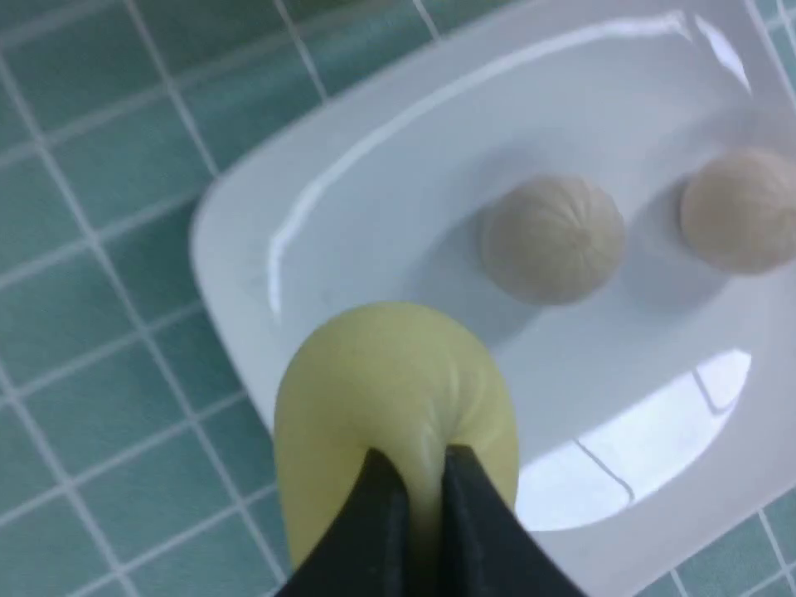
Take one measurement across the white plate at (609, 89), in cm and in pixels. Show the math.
True size: about 23.0 cm
Edge pixels: (426, 49), (678, 562)
Size in the image = sqrt((678 - 426)^2 + (562 - 49)^2) = 572 px
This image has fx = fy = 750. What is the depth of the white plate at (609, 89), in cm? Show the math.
Depth = focal length * true size / size in the image = 750 * 23.0 / 572 = 30.2 cm
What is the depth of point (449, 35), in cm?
28.6
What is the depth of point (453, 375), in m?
0.117
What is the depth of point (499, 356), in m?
0.297
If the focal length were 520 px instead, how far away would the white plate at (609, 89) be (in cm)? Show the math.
Depth = focal length * true size / size in the image = 520 * 23.0 / 572 = 20.9 cm
